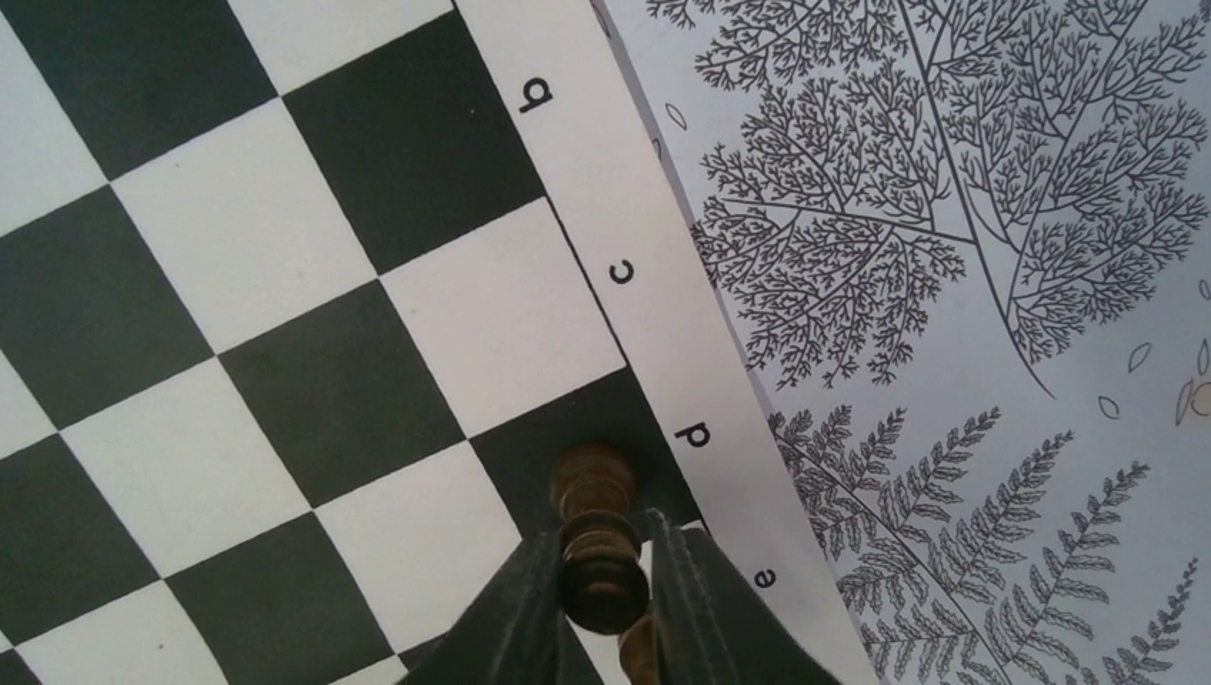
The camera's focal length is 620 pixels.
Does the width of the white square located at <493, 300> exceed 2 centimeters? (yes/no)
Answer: yes
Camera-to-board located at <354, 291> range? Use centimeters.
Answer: 12.0
